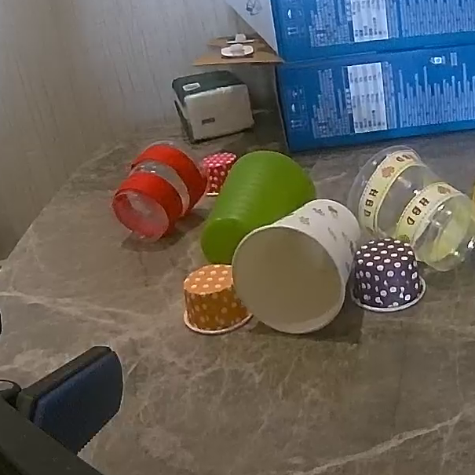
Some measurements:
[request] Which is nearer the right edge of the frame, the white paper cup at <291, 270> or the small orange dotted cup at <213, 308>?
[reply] the white paper cup
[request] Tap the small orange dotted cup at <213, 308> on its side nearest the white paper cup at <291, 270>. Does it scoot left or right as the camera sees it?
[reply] left
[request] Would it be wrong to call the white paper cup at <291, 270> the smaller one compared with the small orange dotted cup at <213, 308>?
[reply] yes
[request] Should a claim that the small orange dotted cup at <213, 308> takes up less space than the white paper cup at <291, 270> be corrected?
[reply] no
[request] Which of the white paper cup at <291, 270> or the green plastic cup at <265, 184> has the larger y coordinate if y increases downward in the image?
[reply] the white paper cup
